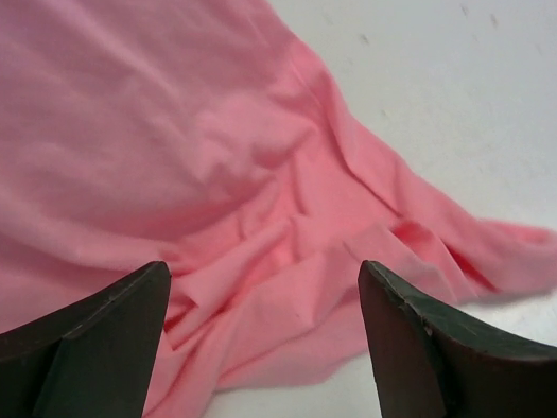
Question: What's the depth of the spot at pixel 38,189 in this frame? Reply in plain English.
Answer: The camera depth at the spot at pixel 38,189 is 190 millimeters.

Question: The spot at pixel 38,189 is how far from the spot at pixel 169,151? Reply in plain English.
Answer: Going straight from the spot at pixel 169,151 to the spot at pixel 38,189 covers 70 millimeters.

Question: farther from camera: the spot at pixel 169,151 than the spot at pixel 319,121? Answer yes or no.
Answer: no

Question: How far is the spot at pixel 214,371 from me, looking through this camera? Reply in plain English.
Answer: Along the camera's viewing axis, the spot at pixel 214,371 is 241 millimeters out.

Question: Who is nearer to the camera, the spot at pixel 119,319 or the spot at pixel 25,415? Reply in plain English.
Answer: Of the two, the spot at pixel 119,319 and the spot at pixel 25,415, the one nearest the camera is the spot at pixel 25,415.

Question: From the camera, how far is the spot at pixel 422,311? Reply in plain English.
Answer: The spot at pixel 422,311 sits 94 millimeters from the camera.

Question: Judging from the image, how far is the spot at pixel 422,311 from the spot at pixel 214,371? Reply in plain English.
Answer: The spot at pixel 422,311 and the spot at pixel 214,371 are 179 millimeters apart.

